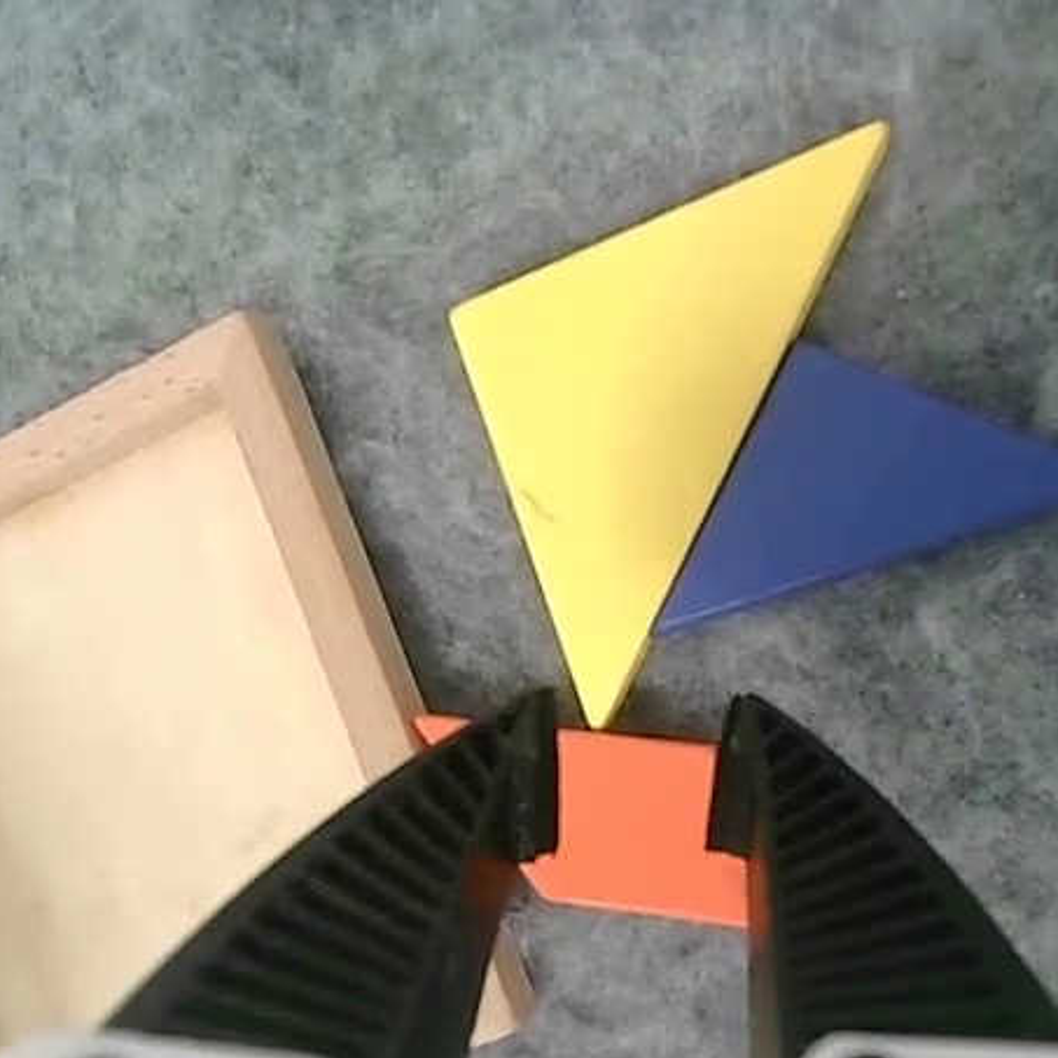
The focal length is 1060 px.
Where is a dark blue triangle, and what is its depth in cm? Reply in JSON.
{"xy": [869, 477], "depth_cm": 14.7}
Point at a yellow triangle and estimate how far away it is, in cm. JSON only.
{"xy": [648, 395], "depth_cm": 15.6}
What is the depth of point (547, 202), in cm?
16.7
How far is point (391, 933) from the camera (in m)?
0.089
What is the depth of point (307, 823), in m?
0.180
